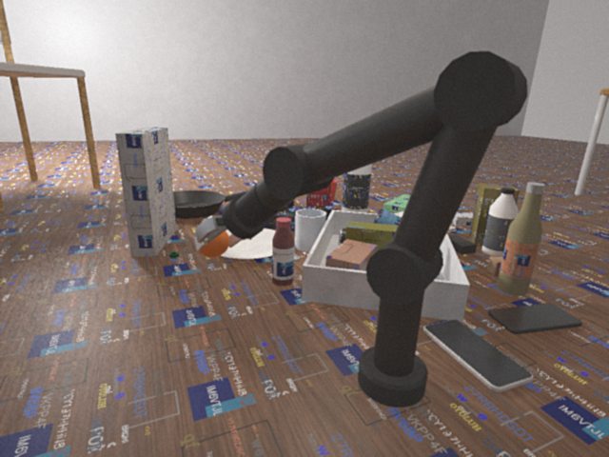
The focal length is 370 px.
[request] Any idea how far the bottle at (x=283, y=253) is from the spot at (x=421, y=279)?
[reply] 39.1 centimetres
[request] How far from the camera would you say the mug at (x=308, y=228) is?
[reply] 95.2 centimetres
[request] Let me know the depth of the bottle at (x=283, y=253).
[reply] 76.6 centimetres
